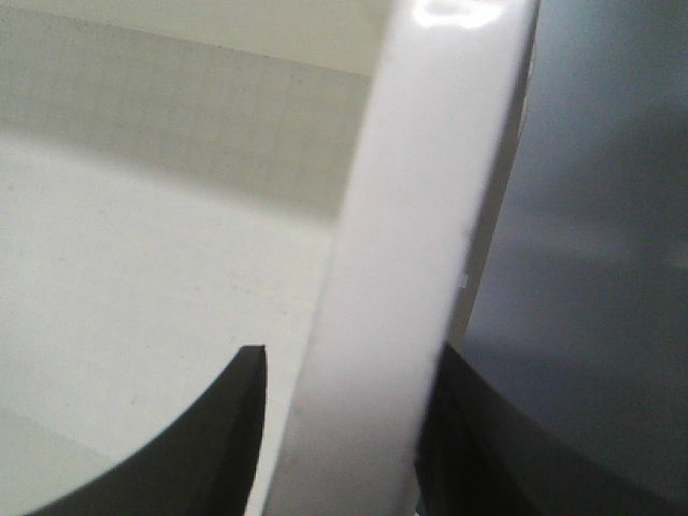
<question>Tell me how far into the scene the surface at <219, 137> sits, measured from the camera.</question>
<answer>I'd estimate 31.0 centimetres.</answer>
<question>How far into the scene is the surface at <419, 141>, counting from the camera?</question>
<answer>The camera is 7.6 centimetres from the surface at <419, 141>.</answer>
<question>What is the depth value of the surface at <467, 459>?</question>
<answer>8.2 centimetres.</answer>
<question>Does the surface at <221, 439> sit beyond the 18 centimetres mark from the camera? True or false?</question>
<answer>false</answer>
